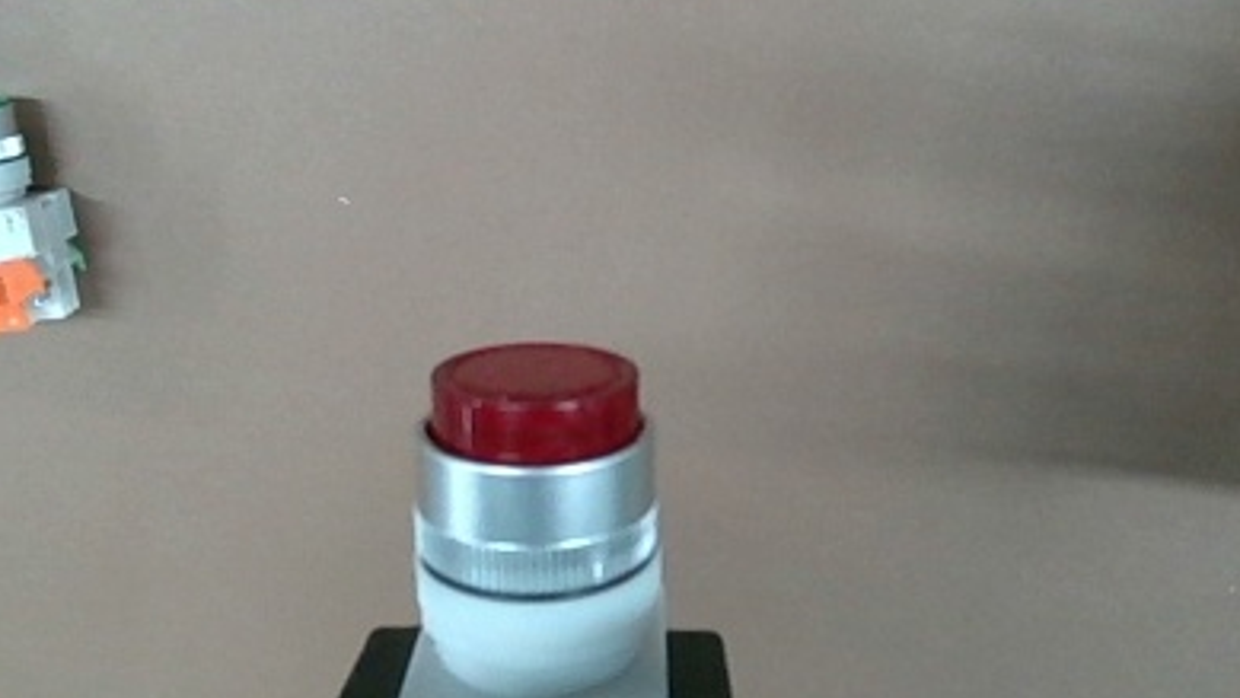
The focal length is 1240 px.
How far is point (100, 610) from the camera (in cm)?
39.3
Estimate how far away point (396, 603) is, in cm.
39.3
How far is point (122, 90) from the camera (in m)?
0.350
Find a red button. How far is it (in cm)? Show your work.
Position in the image: (514, 406)
Edge pixels: (435, 404), (639, 404)
Size in pixels = 639 - 435 = 204 px
Physical size ≈ 2.2 cm
Depth = focal length × physical size / size in pixels = 1240 × 2.2 / 204 = 13.4 cm
